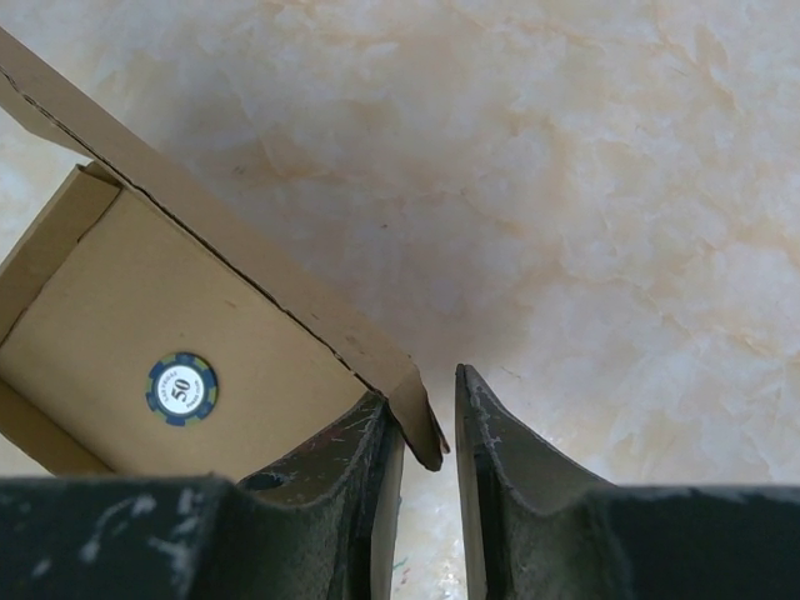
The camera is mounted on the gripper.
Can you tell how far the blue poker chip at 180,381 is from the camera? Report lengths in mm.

Approx. 295 millimetres

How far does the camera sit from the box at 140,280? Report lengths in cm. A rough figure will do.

Approx. 30 centimetres

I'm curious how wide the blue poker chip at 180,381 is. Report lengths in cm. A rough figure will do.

Approx. 4 centimetres

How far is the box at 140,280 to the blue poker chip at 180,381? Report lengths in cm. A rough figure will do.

Approx. 6 centimetres

